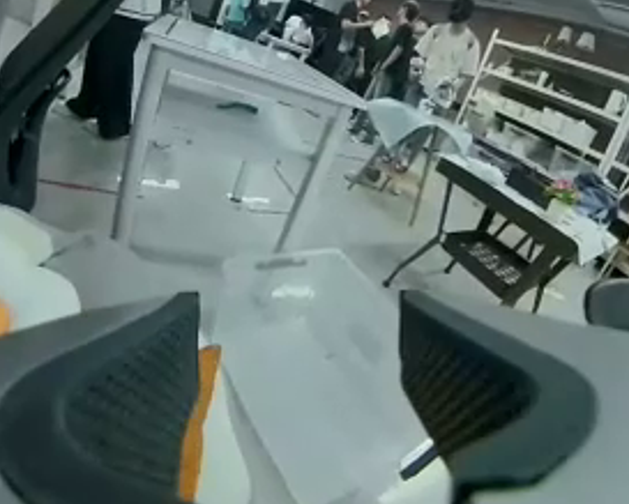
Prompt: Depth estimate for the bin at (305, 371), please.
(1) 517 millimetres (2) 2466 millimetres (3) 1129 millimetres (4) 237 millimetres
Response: (3)

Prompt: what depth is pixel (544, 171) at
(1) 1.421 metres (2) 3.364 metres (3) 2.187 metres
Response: (2)

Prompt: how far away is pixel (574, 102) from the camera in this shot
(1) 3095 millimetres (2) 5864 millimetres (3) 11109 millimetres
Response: (1)

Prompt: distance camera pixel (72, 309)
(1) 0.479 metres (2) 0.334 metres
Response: (1)

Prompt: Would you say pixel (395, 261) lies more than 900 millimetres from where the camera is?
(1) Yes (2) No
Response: (1)

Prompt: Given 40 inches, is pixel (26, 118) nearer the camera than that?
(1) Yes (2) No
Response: (1)

